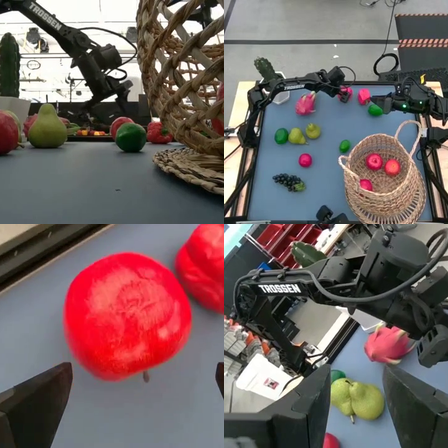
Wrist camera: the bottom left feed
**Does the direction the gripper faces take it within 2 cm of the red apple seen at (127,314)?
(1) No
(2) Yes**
1

